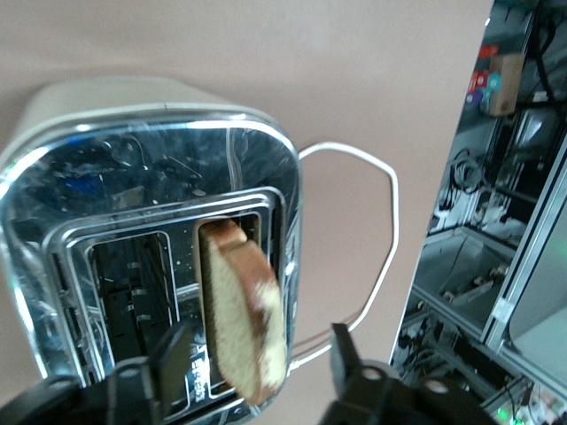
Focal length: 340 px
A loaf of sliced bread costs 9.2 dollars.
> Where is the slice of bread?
In a slot of the toaster
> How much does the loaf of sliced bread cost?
9.2 dollars
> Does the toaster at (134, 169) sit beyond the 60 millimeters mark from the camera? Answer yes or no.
Yes.
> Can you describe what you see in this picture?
A slice of bread sits in one slot of a shiny toaster on a pale surface, with a white cord beside it, dark gripper fingers at the bottom edge and a cluttered area of equipment on the right.
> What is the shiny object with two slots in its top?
It is a toaster.
